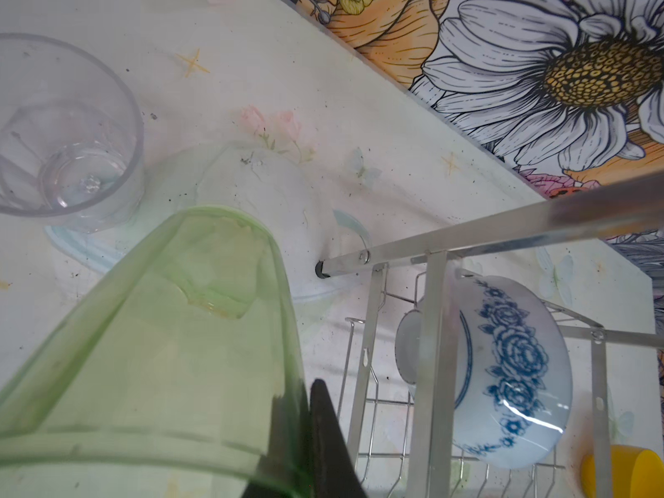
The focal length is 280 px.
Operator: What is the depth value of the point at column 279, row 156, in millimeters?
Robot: ~270 mm.
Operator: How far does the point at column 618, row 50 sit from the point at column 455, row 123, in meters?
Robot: ~0.166 m.
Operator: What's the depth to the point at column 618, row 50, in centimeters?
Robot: ~30.8 cm.
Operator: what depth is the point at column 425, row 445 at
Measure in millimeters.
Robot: ~124 mm.
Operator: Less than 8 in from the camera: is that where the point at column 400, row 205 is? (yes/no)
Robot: No.
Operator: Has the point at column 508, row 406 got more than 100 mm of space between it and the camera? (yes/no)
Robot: Yes.
